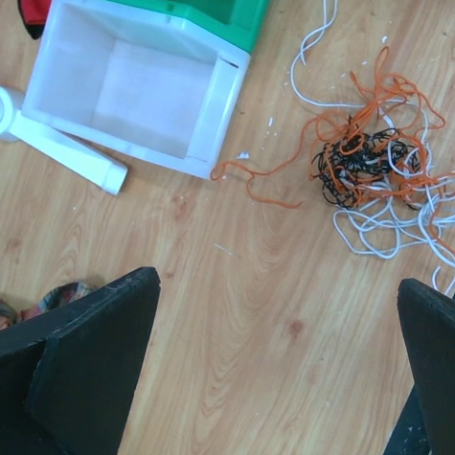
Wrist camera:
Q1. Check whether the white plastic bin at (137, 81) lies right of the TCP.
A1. No.

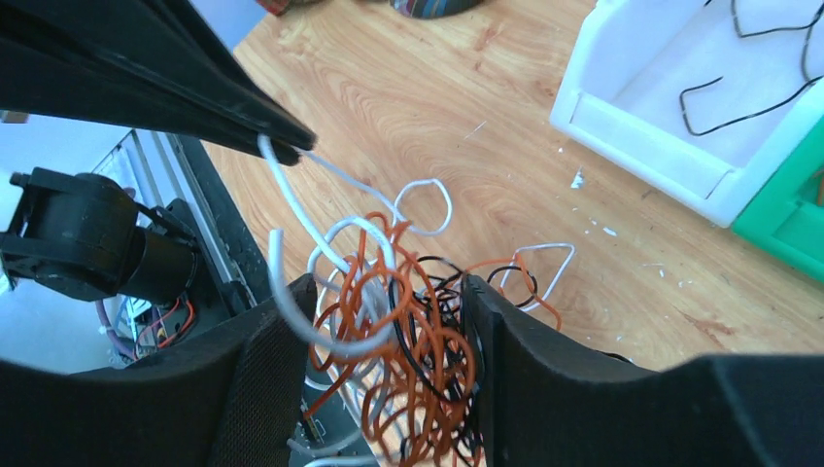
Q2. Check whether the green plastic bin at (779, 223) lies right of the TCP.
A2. Yes.

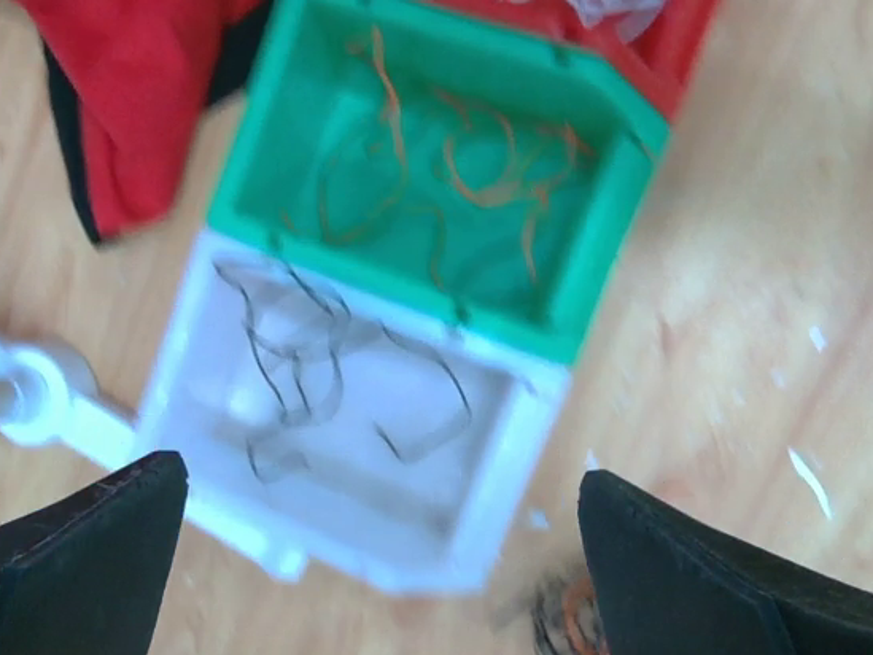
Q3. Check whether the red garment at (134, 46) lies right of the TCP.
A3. No.

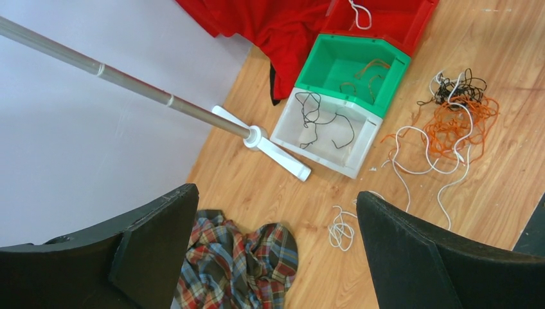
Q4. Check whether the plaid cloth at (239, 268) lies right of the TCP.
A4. No.

